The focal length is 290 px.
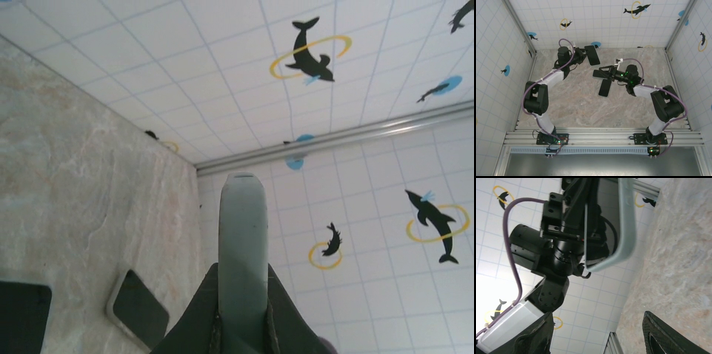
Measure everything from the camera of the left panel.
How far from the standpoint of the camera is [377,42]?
0.445 m

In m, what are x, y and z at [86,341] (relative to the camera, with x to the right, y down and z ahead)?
(-0.178, 0.193, 0.340)

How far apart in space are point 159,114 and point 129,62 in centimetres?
15.3

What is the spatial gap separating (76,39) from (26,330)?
32.9cm

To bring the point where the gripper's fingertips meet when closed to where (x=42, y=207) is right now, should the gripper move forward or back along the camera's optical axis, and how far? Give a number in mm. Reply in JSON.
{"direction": "forward", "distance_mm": 225}

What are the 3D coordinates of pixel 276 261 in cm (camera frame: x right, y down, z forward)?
(10.4, 21.2, 74.6)

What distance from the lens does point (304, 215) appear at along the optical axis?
76.1 cm

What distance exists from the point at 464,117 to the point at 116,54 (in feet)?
2.553

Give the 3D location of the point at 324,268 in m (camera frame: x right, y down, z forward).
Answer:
(0.220, 0.225, 0.719)

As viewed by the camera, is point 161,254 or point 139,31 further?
point 161,254

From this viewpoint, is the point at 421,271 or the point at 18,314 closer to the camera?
the point at 18,314

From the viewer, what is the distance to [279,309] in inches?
2.51

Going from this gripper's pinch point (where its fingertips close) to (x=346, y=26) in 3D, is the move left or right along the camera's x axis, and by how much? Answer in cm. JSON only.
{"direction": "right", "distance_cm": 15.4}

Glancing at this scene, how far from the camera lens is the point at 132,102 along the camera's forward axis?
506mm

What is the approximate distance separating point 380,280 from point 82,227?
647 millimetres

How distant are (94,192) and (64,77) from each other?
0.173 metres

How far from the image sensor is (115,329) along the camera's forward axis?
390 millimetres

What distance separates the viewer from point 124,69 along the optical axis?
423 millimetres

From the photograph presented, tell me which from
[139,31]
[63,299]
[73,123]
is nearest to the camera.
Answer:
[63,299]

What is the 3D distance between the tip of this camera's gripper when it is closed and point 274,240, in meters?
0.691

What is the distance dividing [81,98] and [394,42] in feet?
1.581

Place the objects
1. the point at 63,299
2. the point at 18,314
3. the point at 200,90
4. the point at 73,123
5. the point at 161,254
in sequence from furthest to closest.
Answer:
the point at 161,254
the point at 200,90
the point at 73,123
the point at 63,299
the point at 18,314

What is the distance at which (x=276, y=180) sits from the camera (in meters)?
0.801

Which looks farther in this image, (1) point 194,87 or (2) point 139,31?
(1) point 194,87

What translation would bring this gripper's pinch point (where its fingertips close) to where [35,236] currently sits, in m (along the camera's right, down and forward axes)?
(-0.215, 0.029, 0.211)

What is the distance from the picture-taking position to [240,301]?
7.0cm

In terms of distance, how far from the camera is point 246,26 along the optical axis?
1.241ft
